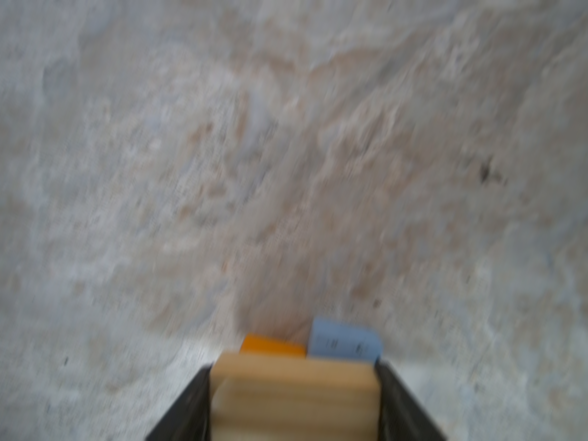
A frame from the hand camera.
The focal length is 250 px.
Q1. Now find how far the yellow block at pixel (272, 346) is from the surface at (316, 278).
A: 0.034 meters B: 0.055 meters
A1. A

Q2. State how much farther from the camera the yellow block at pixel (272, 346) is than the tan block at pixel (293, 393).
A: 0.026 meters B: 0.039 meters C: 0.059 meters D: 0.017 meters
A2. B

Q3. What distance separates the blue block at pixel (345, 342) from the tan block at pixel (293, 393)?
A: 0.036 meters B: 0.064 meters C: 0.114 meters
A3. A

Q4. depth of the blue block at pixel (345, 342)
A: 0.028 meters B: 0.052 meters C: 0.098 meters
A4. C

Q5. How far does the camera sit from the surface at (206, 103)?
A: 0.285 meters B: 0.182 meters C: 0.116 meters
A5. C

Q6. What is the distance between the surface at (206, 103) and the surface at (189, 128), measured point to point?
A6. 0.013 meters

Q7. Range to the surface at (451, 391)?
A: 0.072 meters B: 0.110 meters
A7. B

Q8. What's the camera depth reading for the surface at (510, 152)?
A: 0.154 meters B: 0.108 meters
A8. B

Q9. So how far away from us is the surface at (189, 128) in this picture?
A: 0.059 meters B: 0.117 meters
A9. B

